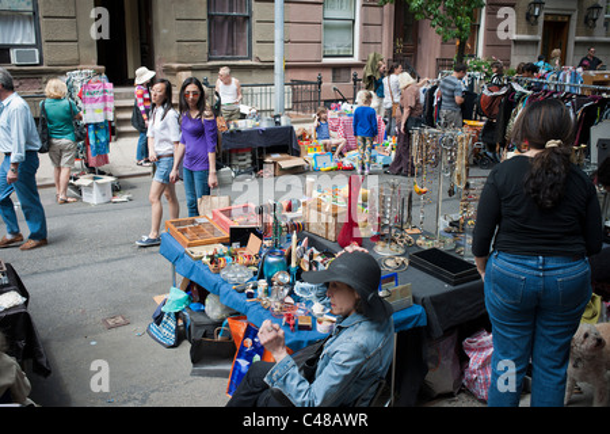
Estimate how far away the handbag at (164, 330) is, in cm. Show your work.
Opposite edges: (167, 312), (167, 348)
Actual span ~ 29.0 cm
Span in pixels = 348 - 312 = 36 px
Focal length ~ 580 px
Distance = focal length * actual span / span in pixels = 580 * 29.0 / 36 = 467.2 cm
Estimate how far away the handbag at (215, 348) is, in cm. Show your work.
Opposite edges: (190, 346), (235, 346)
Actual span ~ 33.8 cm
Span in pixels = 235 - 190 = 45 px
Distance = focal length * actual span / span in pixels = 580 * 33.8 / 45 = 435.6 cm
